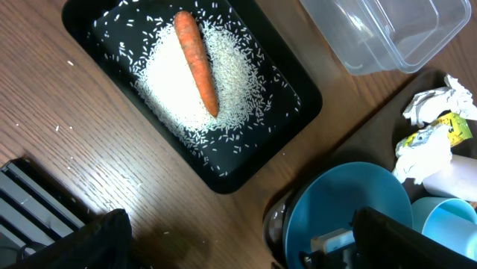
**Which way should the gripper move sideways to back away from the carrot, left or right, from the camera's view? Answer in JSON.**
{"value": "right"}

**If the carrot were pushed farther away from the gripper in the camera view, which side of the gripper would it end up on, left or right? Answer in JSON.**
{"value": "left"}

